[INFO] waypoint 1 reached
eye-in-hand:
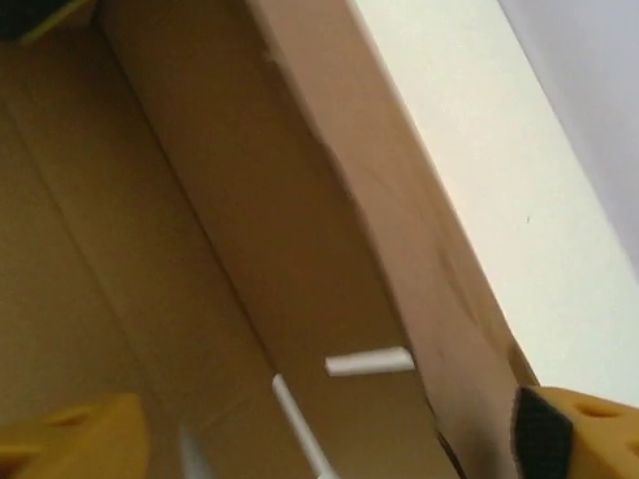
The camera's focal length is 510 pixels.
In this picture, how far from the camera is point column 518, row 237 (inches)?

~13.4 inches.

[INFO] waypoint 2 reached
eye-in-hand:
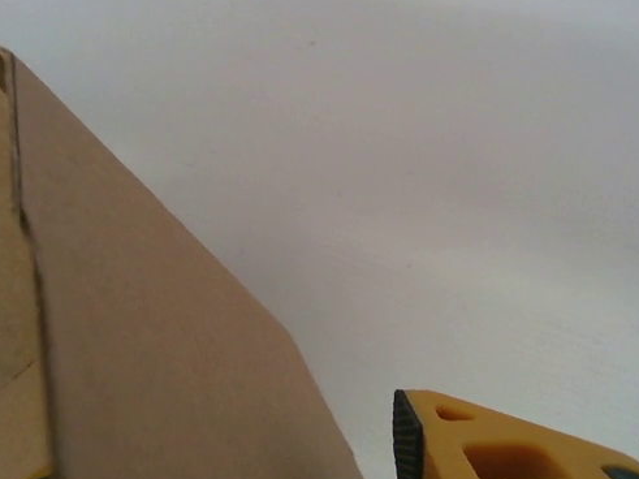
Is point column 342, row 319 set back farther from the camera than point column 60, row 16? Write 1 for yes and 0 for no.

0

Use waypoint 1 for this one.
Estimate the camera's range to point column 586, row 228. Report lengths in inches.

~16.3 inches.

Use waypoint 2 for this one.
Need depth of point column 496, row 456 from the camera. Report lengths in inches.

~2.9 inches.

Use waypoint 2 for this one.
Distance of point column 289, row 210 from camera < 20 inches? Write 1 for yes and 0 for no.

1

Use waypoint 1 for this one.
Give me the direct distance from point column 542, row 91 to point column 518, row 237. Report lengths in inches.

~6.0 inches.

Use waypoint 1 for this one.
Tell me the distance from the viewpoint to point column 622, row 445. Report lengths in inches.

~2.7 inches.

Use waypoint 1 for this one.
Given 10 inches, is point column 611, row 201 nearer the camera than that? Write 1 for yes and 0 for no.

0

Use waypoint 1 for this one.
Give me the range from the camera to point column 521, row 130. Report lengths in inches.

~14.8 inches.

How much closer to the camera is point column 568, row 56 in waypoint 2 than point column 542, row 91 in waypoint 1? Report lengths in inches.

4.9 inches.

